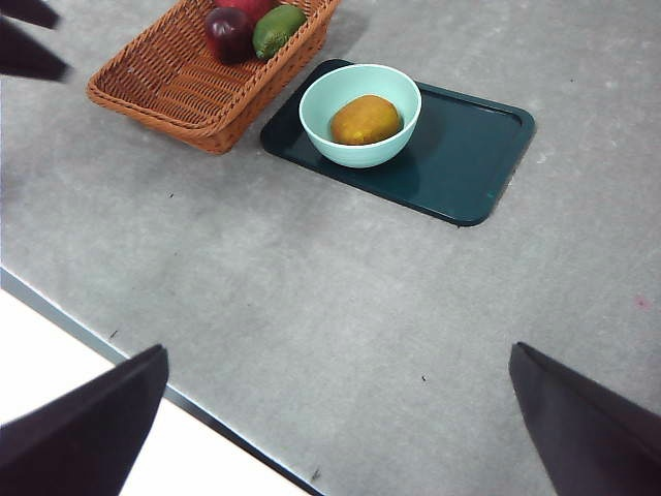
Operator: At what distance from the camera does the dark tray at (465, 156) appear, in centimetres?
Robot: Around 48.0 centimeters.
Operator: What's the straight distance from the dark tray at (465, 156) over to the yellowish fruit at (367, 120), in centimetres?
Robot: Around 10.8 centimeters.
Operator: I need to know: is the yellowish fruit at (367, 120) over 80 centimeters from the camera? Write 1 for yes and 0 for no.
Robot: 0
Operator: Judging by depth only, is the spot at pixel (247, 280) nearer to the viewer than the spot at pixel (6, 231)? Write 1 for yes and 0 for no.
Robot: 1
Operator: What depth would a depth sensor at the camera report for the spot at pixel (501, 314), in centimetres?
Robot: Around 38.8 centimeters.
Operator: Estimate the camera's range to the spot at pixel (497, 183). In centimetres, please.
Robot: Around 45.3 centimeters.
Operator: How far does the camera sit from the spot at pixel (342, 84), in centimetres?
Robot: Around 49.5 centimeters.
